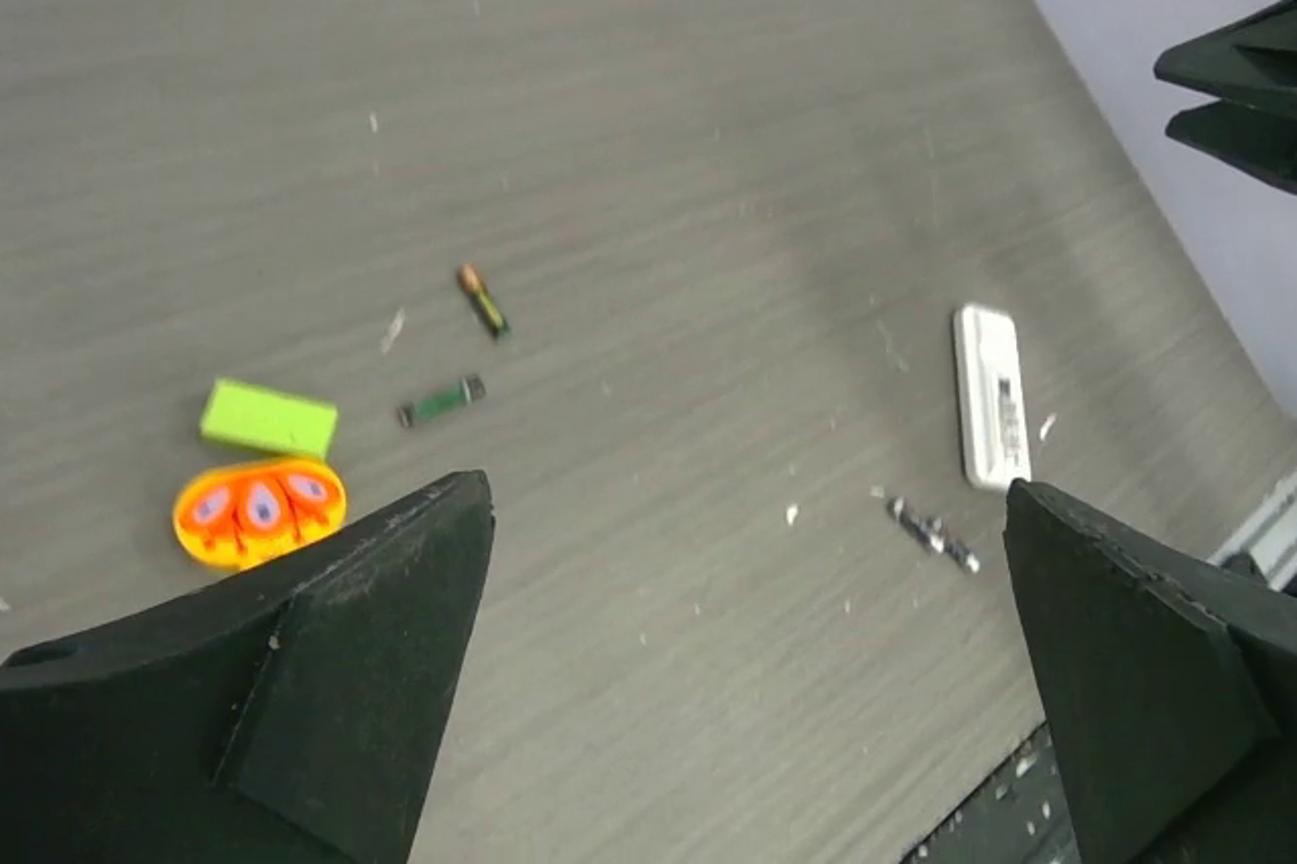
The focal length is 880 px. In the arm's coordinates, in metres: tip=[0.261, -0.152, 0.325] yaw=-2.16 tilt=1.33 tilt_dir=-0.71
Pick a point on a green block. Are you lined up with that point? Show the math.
Green block: pixel (261, 417)
Going straight down, the gripper lands at: (449, 669)
Error right in the image ~ -0.099 m
Error up in the image ~ 0.099 m
Image right, in the arm's axes = (cos(yaw), sin(yaw)) = (cos(-2.16), sin(-2.16)) = (-0.556, -0.831)
Image up, in the arm's axes = (-sin(yaw), cos(yaw)) = (0.831, -0.556)
Move = error right * image right + error up * image up = -0.099 * (-0.556, -0.831) + 0.099 * (0.831, -0.556) = (0.137, 0.027) m
New position = tip + move = (0.261, -0.152) + (0.137, 0.027) = (0.398, -0.125) m
Distance to move = sqrt(0.137**2 + 0.027**2) = 0.140 m
Lined up (within 0.02 m)? 0.140 >= 0.02, so no
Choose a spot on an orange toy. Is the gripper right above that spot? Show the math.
Orange toy: pixel (255, 509)
Going straight down, the gripper lands at: (449, 669)
Error right in the image ~ -0.092 m
Error up in the image ~ 0.056 m
Image right, in the arm's axes = (cos(yaw), sin(yaw)) = (cos(-2.16), sin(-2.16)) = (-0.556, -0.831)
Image up, in the arm's axes = (-sin(yaw), cos(yaw)) = (0.831, -0.556)
Move = error right * image right + error up * image up = -0.092 * (-0.556, -0.831) + 0.056 * (0.831, -0.556) = (0.098, 0.045) m
New position = tip + move = (0.261, -0.152) + (0.098, 0.045) = (0.359, -0.107) m
Distance to move = sqrt(0.098**2 + 0.045**2) = 0.108 m
Lined up (within 0.02 m)? 0.108 >= 0.02, so no
